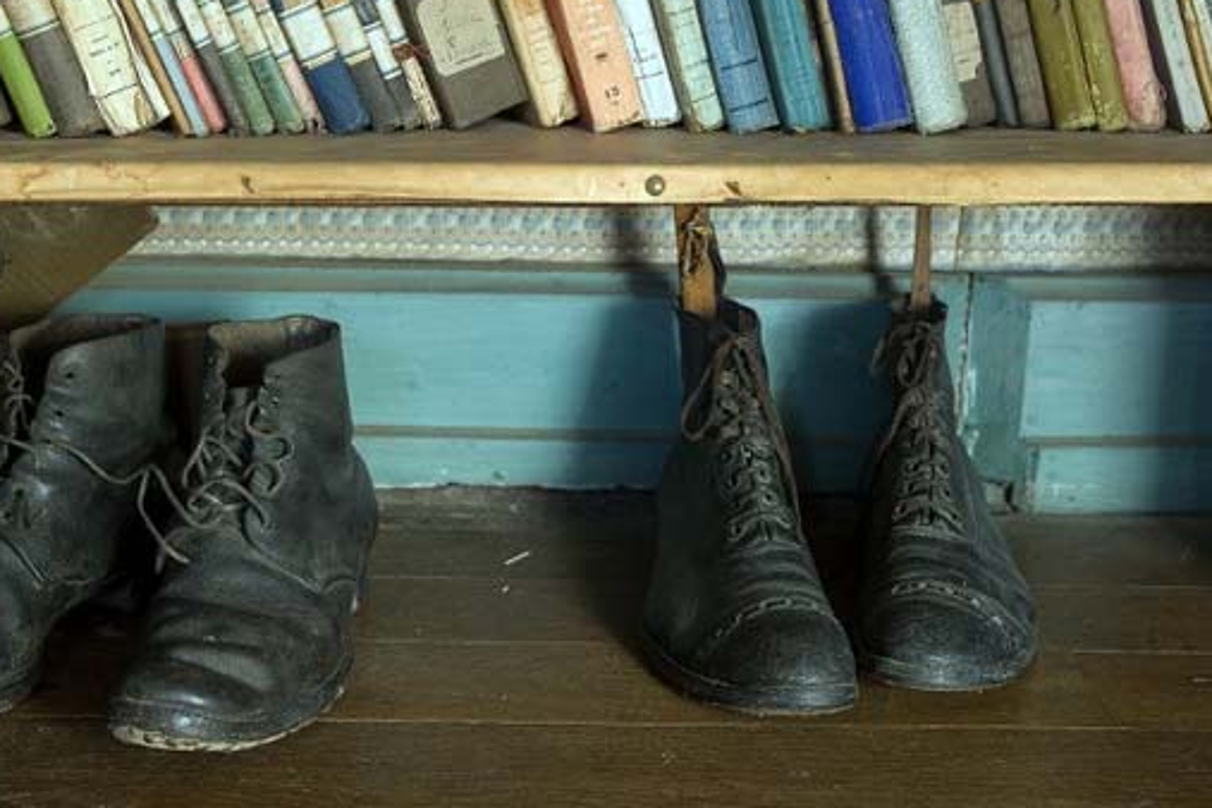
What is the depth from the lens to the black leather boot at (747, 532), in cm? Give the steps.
Edges: (679, 313), (793, 714)
True size parallel to the image plane ≈ 31.1 cm
Apparent size = √((793 - 679)² + (714 - 313)²) = 417 px
Focal length ≈ 1890 px
Distance = focal length · true size / apparent size = 1890 · 31.1 / 417 = 141.0 cm
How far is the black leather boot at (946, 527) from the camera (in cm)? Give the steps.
Edges: (938, 300), (938, 690)
True size parallel to the image plane ≈ 29.5 cm
Apparent size = 690 - 300 = 390 px
Distance = focal length · true size / apparent size = 1890 · 29.5 / 390 = 143.0 cm
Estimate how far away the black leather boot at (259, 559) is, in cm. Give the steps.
Edges: (324, 320), (213, 752)
True size parallel to the image plane ≈ 32.3 cm
Apparent size = √((324 - 213)² + (752 - 320)²) = 446 px
Distance = focal length · true size / apparent size = 1890 · 32.3 / 446 = 136.9 cm
